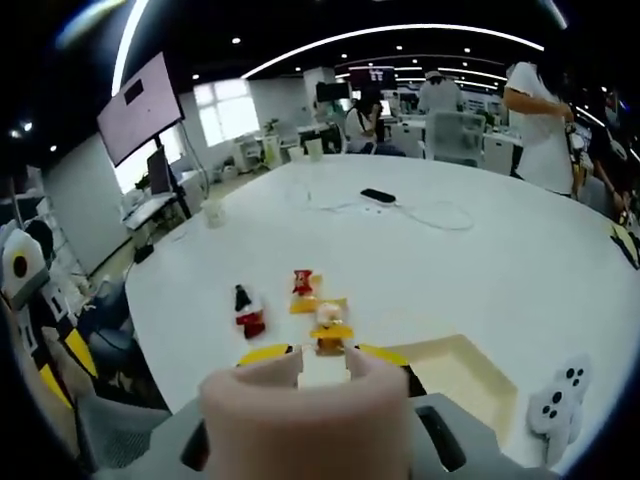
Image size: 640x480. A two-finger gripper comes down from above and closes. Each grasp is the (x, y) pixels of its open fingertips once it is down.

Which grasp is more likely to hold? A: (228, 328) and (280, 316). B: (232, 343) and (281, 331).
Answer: A

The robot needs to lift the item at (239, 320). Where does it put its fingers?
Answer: [[237, 332], [264, 292]]

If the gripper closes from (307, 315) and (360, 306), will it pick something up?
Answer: Yes

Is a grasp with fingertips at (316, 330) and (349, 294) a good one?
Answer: No

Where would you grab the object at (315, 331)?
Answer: [[312, 326], [351, 322]]

